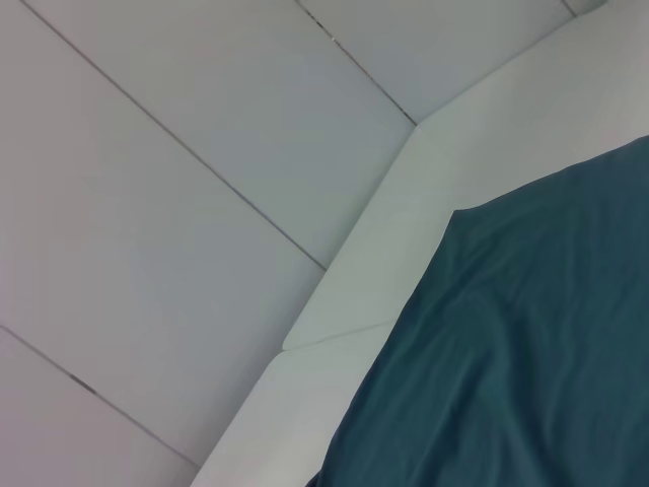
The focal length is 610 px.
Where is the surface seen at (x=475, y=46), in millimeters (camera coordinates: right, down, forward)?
(245, -338, 1045)

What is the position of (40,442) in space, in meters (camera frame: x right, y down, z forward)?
(-0.403, 0.273, 0.861)

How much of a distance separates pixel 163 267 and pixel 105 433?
0.258 meters

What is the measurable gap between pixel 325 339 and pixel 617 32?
0.552 meters

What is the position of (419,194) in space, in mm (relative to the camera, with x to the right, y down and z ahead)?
(140, -82, 961)

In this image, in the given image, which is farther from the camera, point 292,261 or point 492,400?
point 292,261

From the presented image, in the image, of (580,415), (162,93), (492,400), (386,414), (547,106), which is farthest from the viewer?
(162,93)

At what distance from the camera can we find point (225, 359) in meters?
0.998

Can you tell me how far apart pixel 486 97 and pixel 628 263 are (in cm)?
60.0

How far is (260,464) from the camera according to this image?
0.748 metres

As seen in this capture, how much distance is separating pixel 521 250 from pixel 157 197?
60.2 centimetres

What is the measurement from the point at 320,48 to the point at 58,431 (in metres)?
0.781

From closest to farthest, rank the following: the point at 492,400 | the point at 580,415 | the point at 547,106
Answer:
the point at 580,415, the point at 492,400, the point at 547,106

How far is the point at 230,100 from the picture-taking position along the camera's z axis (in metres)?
1.057

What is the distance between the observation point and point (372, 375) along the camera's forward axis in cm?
65.9

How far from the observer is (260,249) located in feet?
3.449

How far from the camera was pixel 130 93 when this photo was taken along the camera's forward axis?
97.7 centimetres

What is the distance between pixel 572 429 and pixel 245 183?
75.3 centimetres

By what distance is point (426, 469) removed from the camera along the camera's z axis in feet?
1.608

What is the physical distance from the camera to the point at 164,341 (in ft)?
3.146

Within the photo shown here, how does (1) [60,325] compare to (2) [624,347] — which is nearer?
(2) [624,347]

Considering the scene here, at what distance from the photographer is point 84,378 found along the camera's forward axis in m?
0.899

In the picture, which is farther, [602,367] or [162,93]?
[162,93]
